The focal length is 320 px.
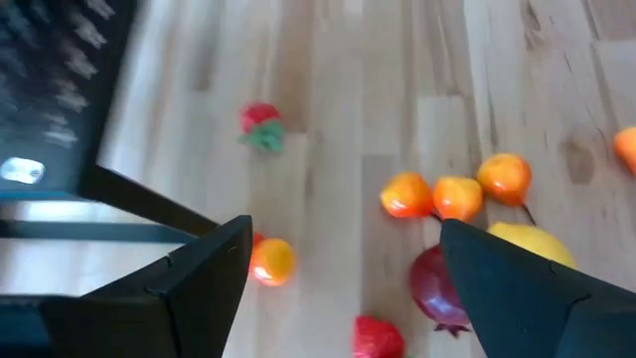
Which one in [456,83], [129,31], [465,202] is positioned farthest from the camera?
[456,83]

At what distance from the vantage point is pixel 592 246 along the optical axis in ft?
0.686

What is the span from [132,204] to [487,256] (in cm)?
14.8

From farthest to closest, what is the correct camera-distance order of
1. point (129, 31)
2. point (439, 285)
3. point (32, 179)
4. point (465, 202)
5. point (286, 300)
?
1. point (286, 300)
2. point (465, 202)
3. point (439, 285)
4. point (129, 31)
5. point (32, 179)

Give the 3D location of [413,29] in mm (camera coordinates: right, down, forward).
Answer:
(83, -134, 281)

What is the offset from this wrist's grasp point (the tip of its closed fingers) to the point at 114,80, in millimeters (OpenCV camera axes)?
(-99, -63, 29)

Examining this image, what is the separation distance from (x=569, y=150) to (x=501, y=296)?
21.1cm

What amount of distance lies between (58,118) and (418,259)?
0.195 metres

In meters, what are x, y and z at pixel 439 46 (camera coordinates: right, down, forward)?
(0.102, -0.115, 0.272)

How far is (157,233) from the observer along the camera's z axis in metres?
0.257

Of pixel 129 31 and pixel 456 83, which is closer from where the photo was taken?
pixel 129 31

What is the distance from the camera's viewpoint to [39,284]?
258 mm

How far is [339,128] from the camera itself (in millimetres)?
262

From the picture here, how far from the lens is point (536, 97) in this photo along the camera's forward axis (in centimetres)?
24.6

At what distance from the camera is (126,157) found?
283 millimetres

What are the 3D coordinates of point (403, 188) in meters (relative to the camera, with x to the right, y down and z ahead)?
(0.056, 0.005, 0.213)

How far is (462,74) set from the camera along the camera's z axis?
0.857 ft

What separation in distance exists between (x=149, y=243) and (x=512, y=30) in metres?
0.345

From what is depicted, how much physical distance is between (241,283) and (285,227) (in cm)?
14.7

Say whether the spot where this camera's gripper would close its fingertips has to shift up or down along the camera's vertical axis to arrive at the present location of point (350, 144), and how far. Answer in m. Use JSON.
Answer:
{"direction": "up", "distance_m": 0.048}

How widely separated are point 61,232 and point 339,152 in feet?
0.801

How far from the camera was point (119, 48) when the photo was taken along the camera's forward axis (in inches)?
5.57

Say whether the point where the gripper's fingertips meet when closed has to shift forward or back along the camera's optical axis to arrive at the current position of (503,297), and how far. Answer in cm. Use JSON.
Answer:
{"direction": "back", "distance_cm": 3.3}

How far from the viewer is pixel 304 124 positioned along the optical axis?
26.8 cm

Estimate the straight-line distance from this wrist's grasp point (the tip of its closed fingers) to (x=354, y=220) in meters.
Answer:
0.129

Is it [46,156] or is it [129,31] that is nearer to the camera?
[46,156]

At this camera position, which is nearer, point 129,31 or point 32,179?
point 32,179
